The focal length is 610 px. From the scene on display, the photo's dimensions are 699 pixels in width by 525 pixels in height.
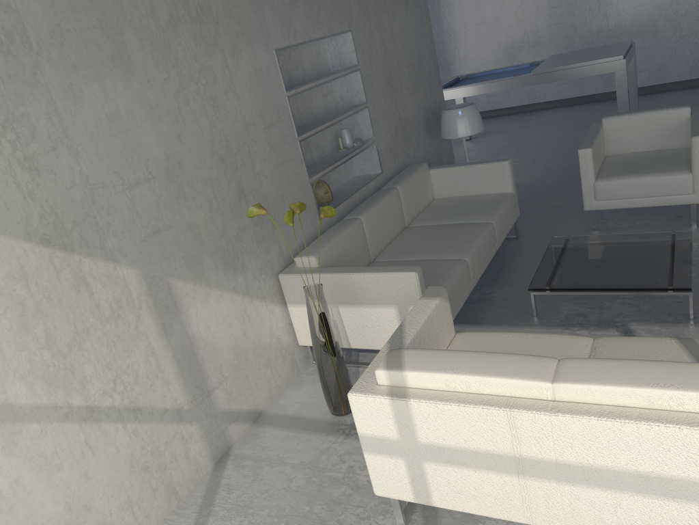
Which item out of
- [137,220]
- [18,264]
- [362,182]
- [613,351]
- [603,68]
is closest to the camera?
[18,264]

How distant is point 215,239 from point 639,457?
1.97 meters

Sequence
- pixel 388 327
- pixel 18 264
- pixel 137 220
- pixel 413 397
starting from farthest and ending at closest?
pixel 388 327 > pixel 137 220 > pixel 18 264 > pixel 413 397

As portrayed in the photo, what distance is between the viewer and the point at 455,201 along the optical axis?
4.35m

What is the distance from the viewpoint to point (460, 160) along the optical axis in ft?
23.0

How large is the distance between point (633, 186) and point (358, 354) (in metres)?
2.15

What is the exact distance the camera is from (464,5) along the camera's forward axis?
333 inches

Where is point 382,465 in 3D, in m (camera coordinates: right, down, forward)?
(0.11, 0.69, 2.07)

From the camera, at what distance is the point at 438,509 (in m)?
2.24

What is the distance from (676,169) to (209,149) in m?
2.95

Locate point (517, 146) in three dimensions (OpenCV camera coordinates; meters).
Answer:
(1.93, -1.34, 6.99)

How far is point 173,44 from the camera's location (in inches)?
104

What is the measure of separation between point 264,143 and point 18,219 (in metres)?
1.42

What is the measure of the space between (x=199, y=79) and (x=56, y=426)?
5.22 ft

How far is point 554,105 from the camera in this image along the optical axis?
847cm

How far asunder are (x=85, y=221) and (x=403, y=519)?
159cm

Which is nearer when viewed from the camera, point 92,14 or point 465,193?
point 92,14

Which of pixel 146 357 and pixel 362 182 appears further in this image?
pixel 362 182

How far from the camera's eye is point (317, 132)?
362 cm

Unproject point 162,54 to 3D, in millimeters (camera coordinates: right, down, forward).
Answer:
(-800, -888, 2585)

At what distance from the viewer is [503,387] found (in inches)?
70.4

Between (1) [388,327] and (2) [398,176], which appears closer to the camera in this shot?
(1) [388,327]

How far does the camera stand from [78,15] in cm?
224
